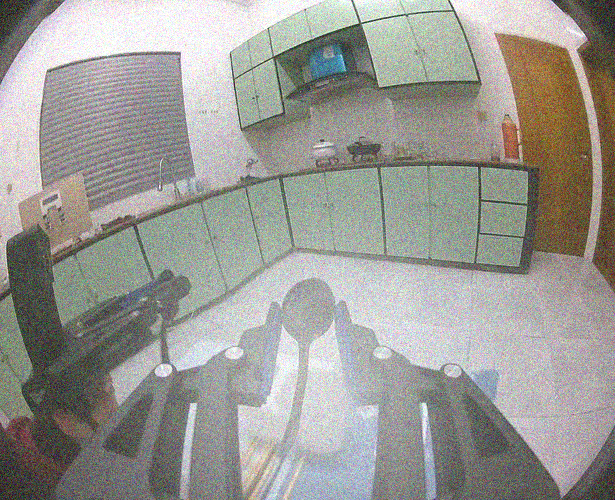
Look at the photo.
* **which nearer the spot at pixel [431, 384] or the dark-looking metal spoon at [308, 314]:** the spot at pixel [431, 384]
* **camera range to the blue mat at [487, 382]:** 0.9 ft
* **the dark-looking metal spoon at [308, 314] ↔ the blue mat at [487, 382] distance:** 1.3 ft
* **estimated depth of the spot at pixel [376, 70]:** 4.3 ft
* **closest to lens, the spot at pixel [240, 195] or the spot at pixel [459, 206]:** the spot at pixel [459, 206]
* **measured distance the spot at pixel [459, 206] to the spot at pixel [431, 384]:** 5.4 ft
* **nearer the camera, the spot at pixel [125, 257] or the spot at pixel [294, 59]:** the spot at pixel [125, 257]
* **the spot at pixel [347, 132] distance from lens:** 6.9 ft
